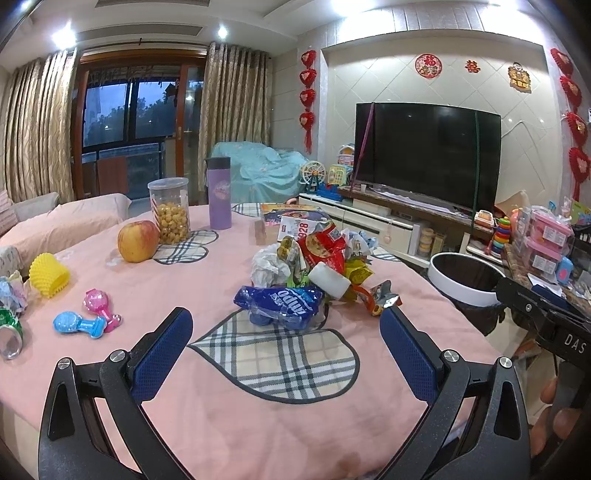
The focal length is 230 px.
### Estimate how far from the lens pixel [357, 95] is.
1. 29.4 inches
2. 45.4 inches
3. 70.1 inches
3

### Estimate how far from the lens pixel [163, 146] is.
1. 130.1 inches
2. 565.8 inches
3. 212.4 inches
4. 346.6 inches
1

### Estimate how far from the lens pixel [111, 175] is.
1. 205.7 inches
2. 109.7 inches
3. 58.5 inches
2

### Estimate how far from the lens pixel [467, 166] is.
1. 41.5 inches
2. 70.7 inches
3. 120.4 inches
1

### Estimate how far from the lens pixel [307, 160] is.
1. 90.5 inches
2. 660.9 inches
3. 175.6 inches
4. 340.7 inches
1

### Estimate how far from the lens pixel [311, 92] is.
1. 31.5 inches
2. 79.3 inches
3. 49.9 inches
2

